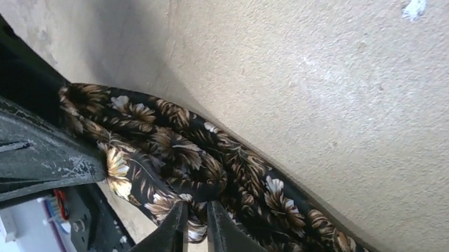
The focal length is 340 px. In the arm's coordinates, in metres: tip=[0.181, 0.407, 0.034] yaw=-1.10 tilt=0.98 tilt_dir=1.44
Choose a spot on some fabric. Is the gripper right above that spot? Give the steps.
Fabric: at (177, 160)
Going straight down, the gripper lands at: (234, 192)
Gap right in the image ≈ -0.016 m
Gap up in the image ≈ 0.017 m
Image right, in the arm's axes = (cos(yaw), sin(yaw)) = (cos(-1.10), sin(-1.10)) = (0.454, -0.891)
Image up, in the arm's axes = (-sin(yaw), cos(yaw)) = (0.891, 0.454)
Move = gap right · image right + gap up · image up = -0.016 · (0.454, -0.891) + 0.017 · (0.891, 0.454) = (0.008, 0.022) m
New position = tip + move = (0.181, 0.407) + (0.008, 0.022) = (0.189, 0.429) m
Length of the move = √(0.008² + 0.022²) = 0.023 m
Lined up (within 0.02 m)? 0.023 ≥ 0.02, so no
